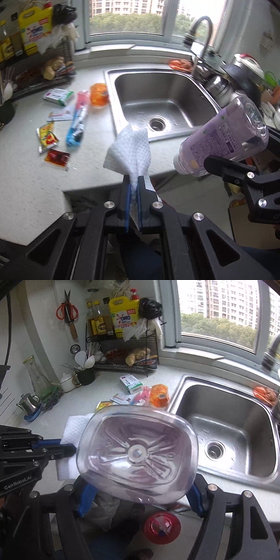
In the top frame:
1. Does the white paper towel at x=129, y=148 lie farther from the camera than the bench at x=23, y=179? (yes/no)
no
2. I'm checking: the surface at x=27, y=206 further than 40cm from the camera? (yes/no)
no
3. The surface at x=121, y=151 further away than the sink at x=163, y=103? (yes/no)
no
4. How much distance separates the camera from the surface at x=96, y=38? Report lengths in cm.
48.5cm
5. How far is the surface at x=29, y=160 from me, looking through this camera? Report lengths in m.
0.255m
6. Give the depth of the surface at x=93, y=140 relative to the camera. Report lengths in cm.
31.5cm
